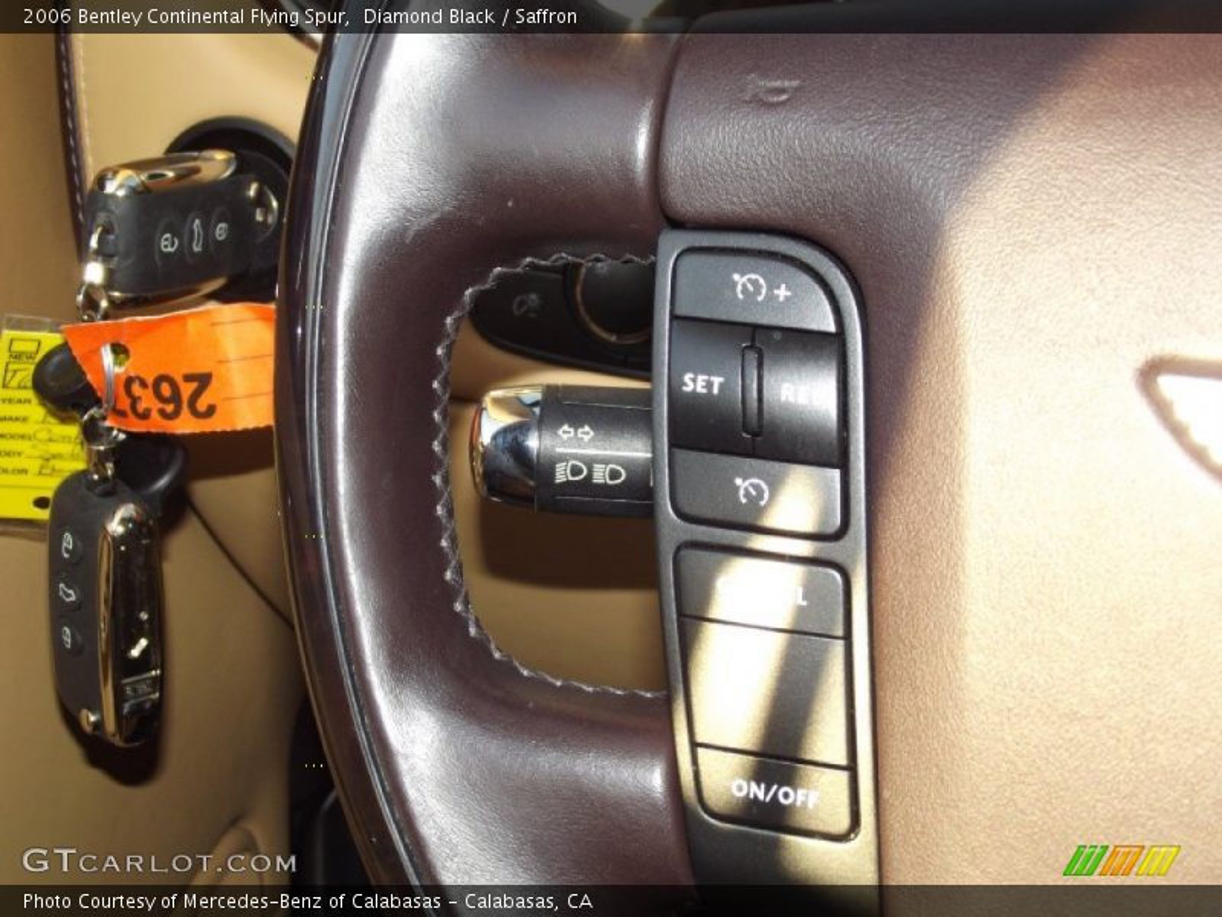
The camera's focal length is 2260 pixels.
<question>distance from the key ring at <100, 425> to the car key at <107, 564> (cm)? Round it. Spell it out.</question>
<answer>four centimetres</answer>
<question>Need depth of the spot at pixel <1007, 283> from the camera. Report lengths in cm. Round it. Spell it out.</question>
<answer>forty-nine centimetres</answer>
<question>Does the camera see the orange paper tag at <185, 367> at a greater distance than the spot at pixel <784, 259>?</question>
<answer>yes</answer>
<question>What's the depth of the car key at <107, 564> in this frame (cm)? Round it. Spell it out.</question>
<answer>sixty-one centimetres</answer>
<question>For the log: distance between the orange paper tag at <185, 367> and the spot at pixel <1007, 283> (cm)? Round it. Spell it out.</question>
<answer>twenty-two centimetres</answer>
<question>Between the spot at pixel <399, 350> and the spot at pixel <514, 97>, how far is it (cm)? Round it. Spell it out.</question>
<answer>seven centimetres</answer>
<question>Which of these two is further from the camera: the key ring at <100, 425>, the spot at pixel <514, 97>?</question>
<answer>the key ring at <100, 425></answer>
